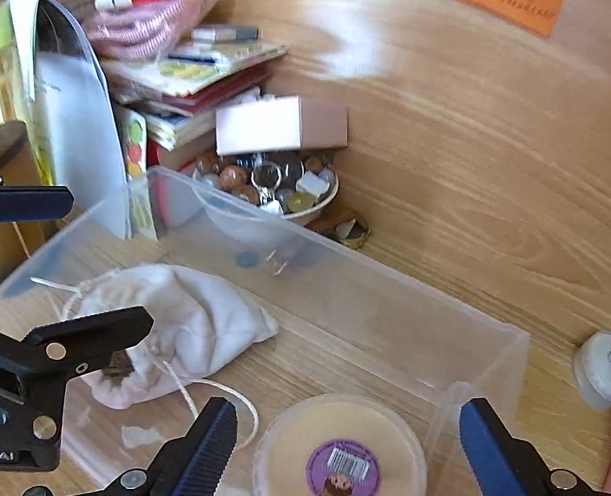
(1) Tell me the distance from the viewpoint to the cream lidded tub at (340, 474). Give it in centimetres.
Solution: 11.9
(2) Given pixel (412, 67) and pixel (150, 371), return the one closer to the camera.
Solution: pixel (150, 371)
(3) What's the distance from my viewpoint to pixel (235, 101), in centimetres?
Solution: 26.3
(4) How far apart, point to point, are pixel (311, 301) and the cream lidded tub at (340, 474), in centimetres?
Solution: 12.6
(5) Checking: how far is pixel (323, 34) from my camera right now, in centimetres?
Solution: 25.0
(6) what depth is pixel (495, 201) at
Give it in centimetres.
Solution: 25.0
